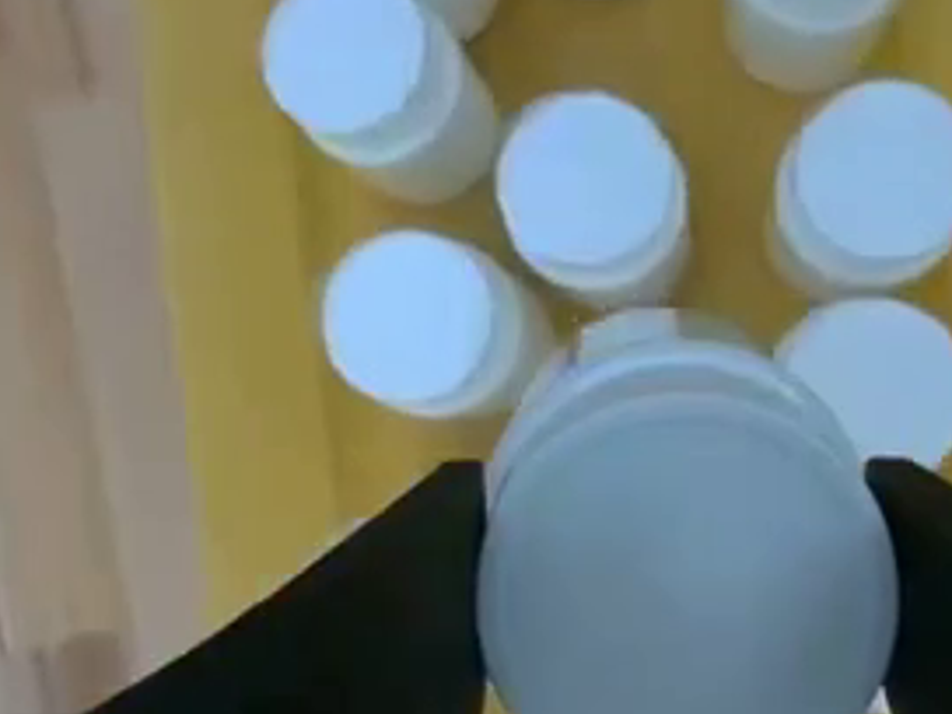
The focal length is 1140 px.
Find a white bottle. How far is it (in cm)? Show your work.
Location: (684, 596)
Edges: (481, 570), (894, 570)
Apparent size = 894 − 481 = 413 px
Actual size ≈ 3.4 cm
Depth = focal length × actual size / apparent size = 1140 × 3.4 / 413 = 9.4 cm
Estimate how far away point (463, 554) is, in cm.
9.0
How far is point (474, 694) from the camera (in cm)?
9.3
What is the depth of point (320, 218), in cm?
30.8
